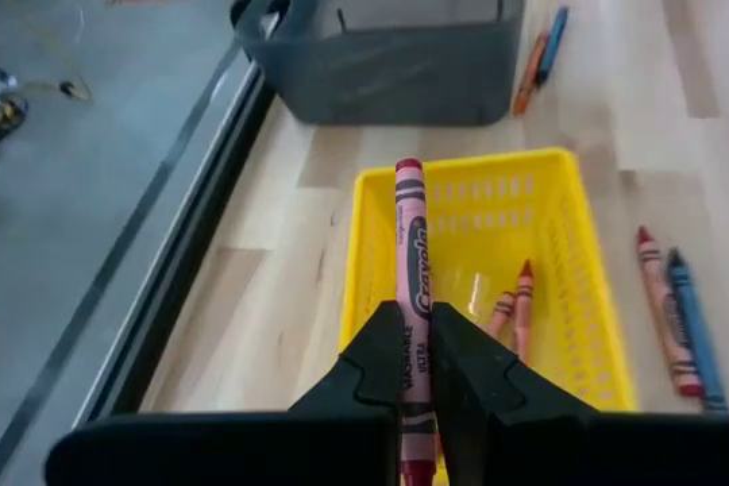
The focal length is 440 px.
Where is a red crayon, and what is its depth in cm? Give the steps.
Position in the image: (666, 316)
Edge pixels: (638, 229), (691, 396)
Size in the image = sqrt((691 - 638)^2 + (396 - 229)^2) = 175 px
True size ≈ 9.1 cm
Distance from the camera = focal length * true size / size in the image = 440 * 9.1 / 175 = 22.9 cm
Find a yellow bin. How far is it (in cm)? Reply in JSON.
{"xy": [510, 216], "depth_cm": 25.3}
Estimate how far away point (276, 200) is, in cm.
32.5
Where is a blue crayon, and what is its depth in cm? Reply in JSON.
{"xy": [678, 269], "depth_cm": 22.8}
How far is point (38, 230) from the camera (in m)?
1.691
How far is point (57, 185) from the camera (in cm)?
181.5
